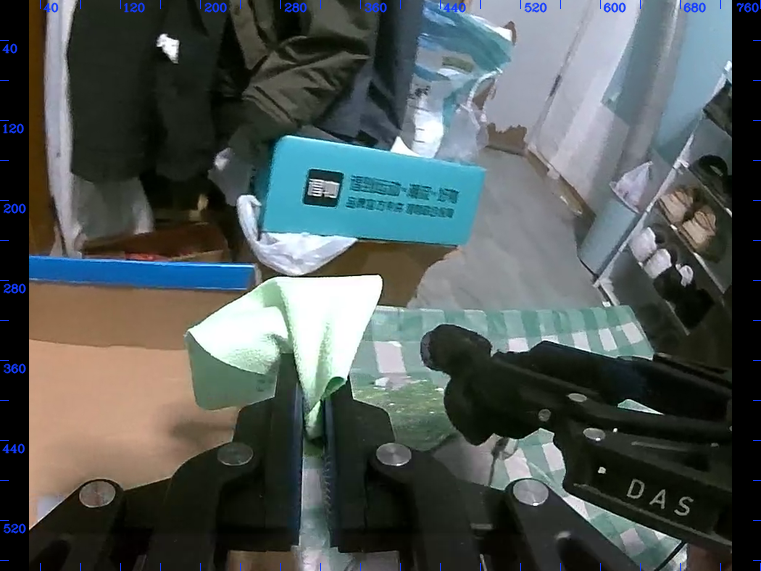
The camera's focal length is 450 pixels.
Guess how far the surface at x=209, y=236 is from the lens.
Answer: 80.0 cm
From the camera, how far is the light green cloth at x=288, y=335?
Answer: 12.7 cm
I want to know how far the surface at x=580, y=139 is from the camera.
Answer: 176.0 cm
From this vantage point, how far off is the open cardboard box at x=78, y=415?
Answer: 29.9 cm
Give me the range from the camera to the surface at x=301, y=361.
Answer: 11.9 cm
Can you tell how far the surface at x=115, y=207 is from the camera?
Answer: 72.7 cm
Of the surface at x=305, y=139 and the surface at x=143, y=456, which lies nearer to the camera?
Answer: the surface at x=143, y=456
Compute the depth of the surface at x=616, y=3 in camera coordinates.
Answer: 139.0 cm
